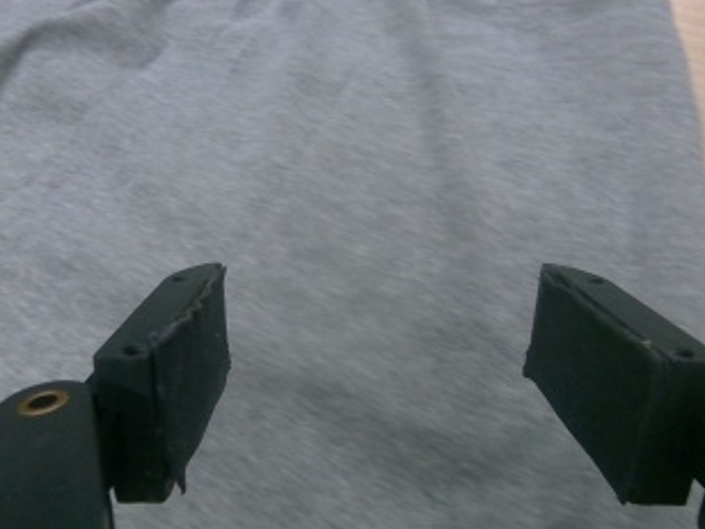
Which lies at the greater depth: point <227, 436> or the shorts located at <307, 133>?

the shorts located at <307, 133>

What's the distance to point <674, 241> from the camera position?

5.9 in

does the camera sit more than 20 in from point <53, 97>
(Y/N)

N

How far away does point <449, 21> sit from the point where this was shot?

8.6 in

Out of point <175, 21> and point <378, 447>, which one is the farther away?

point <175, 21>

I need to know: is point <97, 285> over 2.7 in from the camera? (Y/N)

Y

